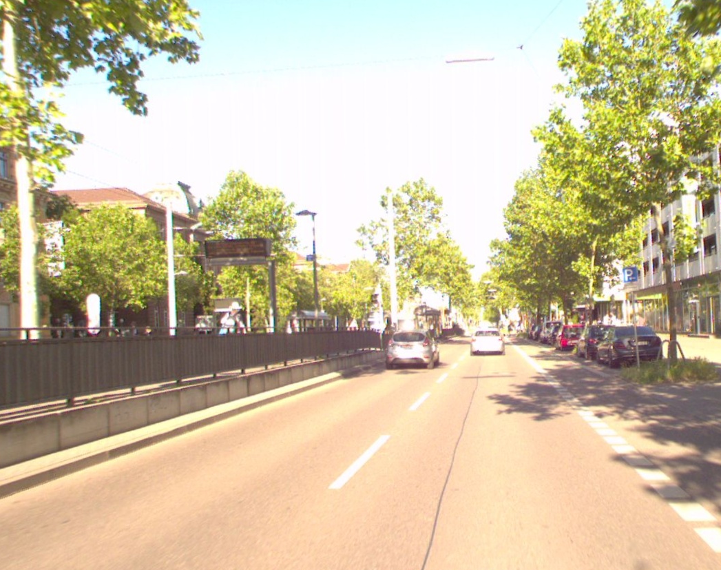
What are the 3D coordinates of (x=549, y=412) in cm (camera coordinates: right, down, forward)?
(325, 214, 1087)

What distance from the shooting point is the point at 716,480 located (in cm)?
560

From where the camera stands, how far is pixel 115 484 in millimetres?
6775

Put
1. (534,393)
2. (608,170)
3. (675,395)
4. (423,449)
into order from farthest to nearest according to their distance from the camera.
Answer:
1. (608,170)
2. (534,393)
3. (675,395)
4. (423,449)

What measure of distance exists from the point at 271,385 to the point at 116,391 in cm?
594

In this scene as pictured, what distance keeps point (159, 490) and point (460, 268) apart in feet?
136

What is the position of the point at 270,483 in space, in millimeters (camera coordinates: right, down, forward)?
(-800, 1870, 6541)

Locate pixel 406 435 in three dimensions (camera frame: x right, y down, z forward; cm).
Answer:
(69, 202, 898)

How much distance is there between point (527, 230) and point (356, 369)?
20011mm

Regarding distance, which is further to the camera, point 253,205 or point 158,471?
point 253,205

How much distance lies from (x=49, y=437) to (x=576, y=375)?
13.9 m

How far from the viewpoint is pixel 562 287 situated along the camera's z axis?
38.4 metres

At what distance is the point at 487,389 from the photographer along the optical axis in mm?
15103

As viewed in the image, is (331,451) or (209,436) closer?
(331,451)

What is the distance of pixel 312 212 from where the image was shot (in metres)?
21.5

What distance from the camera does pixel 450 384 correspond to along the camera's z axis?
55.1ft

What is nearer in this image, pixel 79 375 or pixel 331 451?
pixel 331 451

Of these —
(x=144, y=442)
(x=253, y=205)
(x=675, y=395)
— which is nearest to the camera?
(x=144, y=442)

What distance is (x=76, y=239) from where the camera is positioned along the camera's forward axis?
2037 inches

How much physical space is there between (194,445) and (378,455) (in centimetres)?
256

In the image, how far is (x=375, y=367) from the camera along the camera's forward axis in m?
24.3

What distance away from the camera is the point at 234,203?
4789 centimetres

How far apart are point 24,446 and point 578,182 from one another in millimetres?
14734
